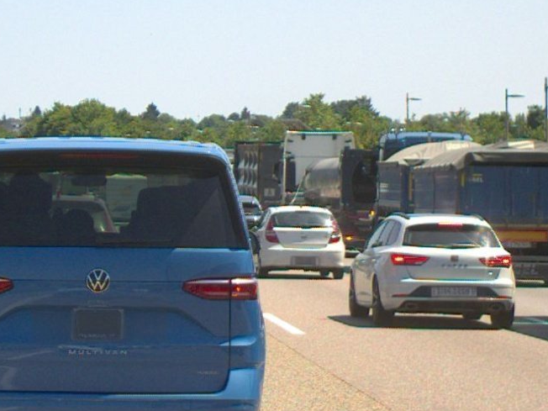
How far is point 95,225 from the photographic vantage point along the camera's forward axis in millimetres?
15314

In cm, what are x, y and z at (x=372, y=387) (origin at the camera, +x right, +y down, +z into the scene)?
(81, 149, 2367)

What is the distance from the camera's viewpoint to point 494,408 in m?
21.6

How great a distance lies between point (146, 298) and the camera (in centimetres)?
1518

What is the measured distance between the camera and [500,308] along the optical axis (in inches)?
1407

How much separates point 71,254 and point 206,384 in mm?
985

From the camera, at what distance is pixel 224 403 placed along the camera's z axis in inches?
598

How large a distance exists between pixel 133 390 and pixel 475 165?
4160 cm

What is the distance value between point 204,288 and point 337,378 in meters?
9.93

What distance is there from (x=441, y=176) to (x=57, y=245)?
49.0 meters

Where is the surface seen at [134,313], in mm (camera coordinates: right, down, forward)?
(-741, 564, 15210)

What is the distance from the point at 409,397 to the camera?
74.3 ft

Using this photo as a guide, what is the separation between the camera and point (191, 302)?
15.2 m

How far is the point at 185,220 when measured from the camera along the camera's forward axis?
1539cm

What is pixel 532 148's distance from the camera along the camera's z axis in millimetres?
55691

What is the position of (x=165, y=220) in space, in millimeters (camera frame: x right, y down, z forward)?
(-585, 82, 15519)
